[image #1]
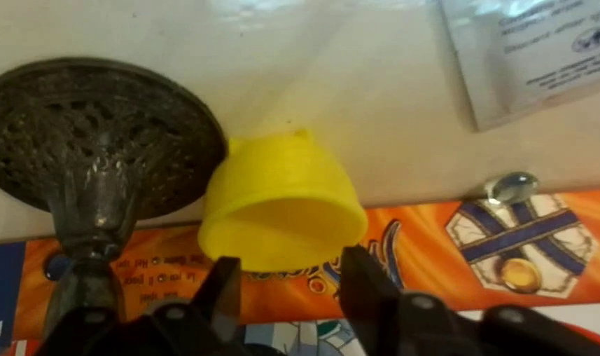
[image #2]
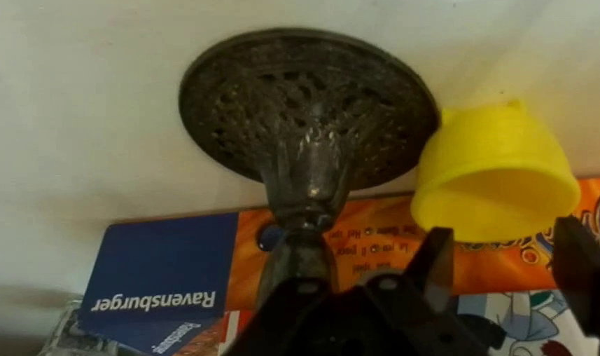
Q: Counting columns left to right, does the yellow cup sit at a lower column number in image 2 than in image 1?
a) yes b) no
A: b
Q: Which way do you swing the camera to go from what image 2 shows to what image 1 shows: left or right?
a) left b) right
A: b
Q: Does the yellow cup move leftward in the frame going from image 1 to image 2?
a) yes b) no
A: b
